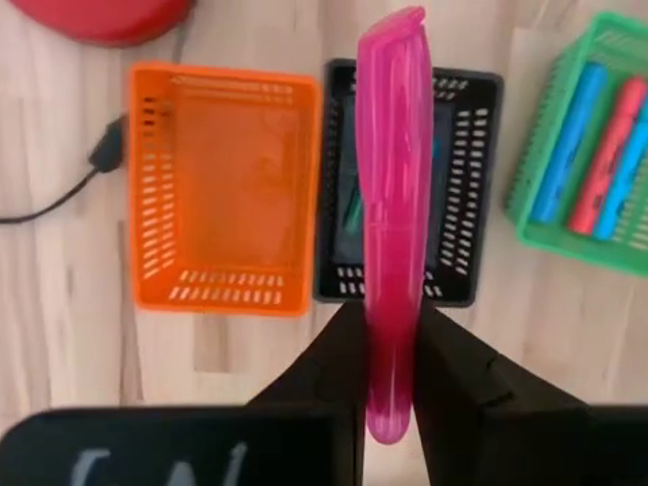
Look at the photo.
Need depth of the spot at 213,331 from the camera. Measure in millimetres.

353 millimetres from the camera.

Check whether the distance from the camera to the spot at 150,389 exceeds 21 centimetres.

yes

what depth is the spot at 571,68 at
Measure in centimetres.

It's roughly 27.1 centimetres from the lens.

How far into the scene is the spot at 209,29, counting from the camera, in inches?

About 12.0 inches from the camera.

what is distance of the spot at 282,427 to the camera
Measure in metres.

I'd estimate 0.035 metres.

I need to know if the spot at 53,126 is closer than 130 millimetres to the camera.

no

